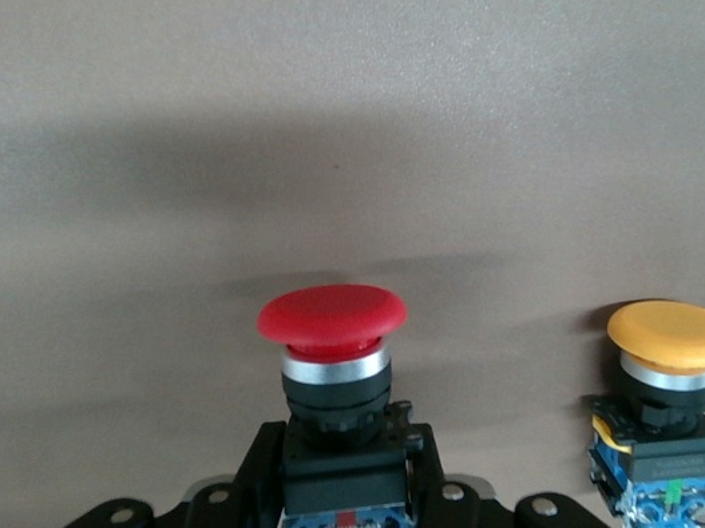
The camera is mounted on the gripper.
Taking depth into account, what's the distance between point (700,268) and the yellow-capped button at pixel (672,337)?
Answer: roughly 3.7 cm
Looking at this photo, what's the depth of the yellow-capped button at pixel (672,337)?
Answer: roughly 15.3 cm
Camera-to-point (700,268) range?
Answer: roughly 17.3 cm
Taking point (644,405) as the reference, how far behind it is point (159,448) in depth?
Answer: roughly 3.1 cm
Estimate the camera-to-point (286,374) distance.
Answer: roughly 13.5 cm
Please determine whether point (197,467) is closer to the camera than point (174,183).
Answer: nope
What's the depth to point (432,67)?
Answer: roughly 15.5 cm
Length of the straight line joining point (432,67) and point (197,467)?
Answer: roughly 16.2 cm
